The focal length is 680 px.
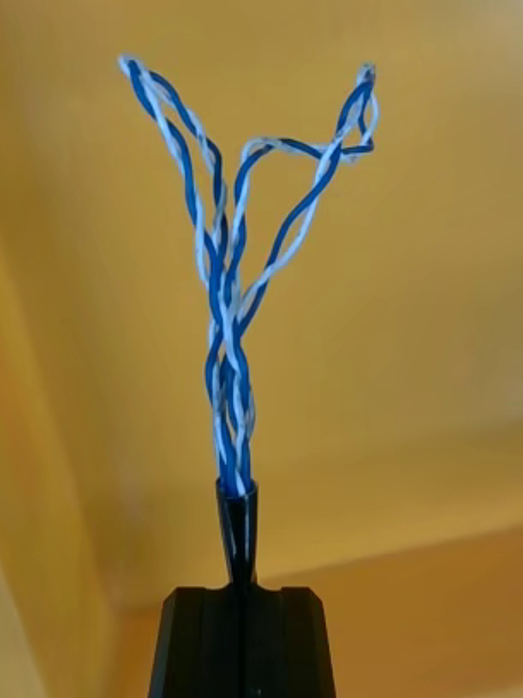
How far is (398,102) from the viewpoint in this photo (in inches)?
8.47

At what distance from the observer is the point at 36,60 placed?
0.657 feet

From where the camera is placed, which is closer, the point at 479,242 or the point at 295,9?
the point at 295,9

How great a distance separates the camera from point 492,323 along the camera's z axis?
0.25 m

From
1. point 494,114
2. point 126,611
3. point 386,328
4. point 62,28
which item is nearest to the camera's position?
point 62,28

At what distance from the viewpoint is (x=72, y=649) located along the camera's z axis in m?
0.24

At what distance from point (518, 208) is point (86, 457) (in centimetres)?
17.9

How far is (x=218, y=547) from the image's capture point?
0.900ft

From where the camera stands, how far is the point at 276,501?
0.881ft

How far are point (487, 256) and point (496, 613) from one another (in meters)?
0.13

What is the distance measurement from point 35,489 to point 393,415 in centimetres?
13.0

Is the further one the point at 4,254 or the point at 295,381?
the point at 295,381

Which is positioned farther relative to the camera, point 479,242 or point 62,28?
point 479,242

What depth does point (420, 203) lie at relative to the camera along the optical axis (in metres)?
0.23

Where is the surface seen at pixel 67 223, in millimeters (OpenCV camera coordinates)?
(-64, -42, 221)

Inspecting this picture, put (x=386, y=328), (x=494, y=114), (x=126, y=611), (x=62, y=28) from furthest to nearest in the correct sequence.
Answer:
(x=126, y=611) > (x=386, y=328) > (x=494, y=114) > (x=62, y=28)

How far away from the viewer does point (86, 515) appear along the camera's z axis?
0.26 metres

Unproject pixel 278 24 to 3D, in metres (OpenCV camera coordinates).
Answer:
(0.005, -0.102, 0.203)

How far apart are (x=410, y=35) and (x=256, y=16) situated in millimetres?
50

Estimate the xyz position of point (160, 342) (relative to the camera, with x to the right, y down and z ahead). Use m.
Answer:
(-0.036, -0.003, 0.239)

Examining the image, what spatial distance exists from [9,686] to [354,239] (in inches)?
6.90

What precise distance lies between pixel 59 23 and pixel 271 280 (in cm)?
10.7

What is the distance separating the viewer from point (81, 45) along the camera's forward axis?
0.656 feet
